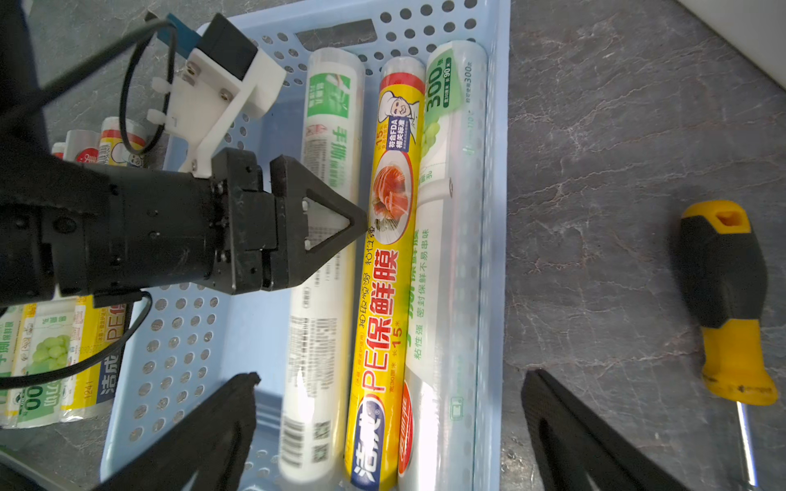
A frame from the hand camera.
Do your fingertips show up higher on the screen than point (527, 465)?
Yes.
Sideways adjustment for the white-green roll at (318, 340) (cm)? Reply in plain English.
To line the gripper up with the white-green roll at (318, 340), it needs to move 5.2 cm to the left.
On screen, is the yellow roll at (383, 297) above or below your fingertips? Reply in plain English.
The yellow roll at (383, 297) appears above the fingertips in the image.
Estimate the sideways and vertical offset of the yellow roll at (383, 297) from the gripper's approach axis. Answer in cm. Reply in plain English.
In gripper coordinates, pointing the fingers straight at the yellow roll at (383, 297) calls for a shift of 0.4 cm to the left and 3.7 cm down.
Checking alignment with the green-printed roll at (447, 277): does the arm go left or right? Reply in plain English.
The lateral correction needed for the green-printed roll at (447, 277) is to the right.
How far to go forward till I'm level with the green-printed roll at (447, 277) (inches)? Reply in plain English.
The forward distance from the fingertips along the tool axis to the green-printed roll at (447, 277) is 3.6 in.
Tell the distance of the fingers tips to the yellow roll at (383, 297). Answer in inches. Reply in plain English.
The yellow roll at (383, 297) is located 4.2 in from the end effector's fingertips.
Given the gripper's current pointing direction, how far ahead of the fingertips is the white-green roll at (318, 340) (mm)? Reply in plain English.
The approach-axis offset between the TCP and the white-green roll at (318, 340) is 87 mm.
